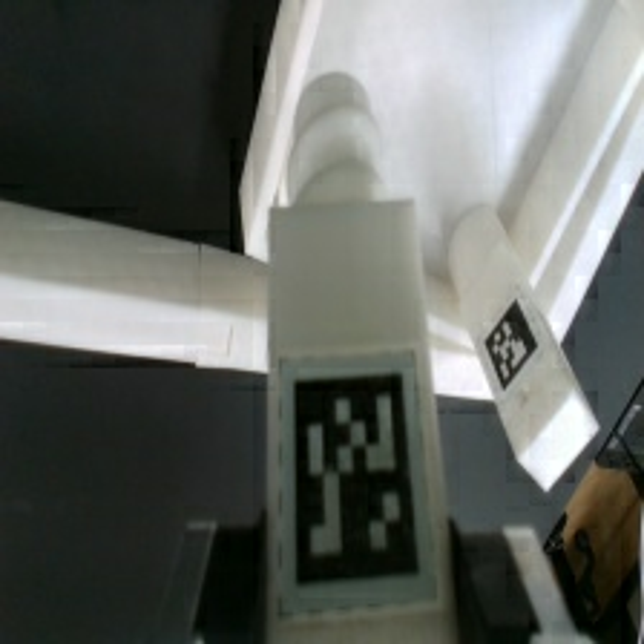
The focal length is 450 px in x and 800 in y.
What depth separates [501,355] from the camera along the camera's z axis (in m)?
0.225

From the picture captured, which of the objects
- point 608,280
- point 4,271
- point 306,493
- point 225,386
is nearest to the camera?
point 306,493

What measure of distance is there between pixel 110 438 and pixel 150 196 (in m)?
0.102

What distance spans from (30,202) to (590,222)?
0.936ft

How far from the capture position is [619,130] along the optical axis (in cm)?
23.5

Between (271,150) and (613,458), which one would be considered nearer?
(271,150)

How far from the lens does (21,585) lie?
308mm

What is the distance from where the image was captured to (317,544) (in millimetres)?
81

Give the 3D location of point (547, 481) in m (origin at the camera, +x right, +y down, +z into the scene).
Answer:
(0.106, 0.044, 0.218)

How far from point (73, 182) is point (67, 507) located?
0.454 feet

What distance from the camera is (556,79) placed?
24.4 centimetres

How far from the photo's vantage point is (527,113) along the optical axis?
9.78 inches

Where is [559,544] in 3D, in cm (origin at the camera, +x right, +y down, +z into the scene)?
(30.8, 17.0, 60.3)

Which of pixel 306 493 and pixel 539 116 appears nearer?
pixel 306 493

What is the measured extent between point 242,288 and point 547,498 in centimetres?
33.4

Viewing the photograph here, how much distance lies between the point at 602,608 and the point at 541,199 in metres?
2.960

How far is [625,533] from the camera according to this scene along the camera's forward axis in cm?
248.0

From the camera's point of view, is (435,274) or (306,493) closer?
(306,493)

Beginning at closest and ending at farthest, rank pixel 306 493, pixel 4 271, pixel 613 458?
pixel 306 493, pixel 4 271, pixel 613 458

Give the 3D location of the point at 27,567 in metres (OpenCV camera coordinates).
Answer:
(-0.199, 0.094, 0.302)

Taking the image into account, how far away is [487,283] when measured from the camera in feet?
0.792

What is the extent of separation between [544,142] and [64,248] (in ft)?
0.816

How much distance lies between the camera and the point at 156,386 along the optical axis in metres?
0.269
